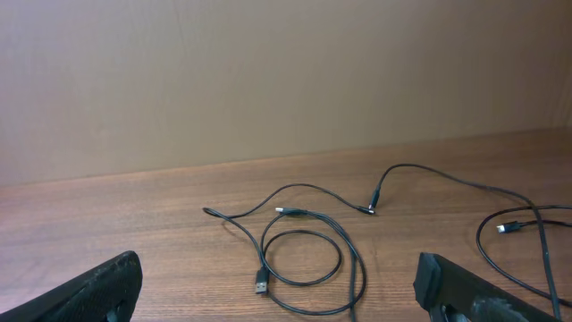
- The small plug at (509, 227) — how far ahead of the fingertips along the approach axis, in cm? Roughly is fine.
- 21 cm
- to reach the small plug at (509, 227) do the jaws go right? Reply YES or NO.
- YES
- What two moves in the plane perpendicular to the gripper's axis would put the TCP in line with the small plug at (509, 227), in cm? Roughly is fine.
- right by 27 cm, down by 14 cm
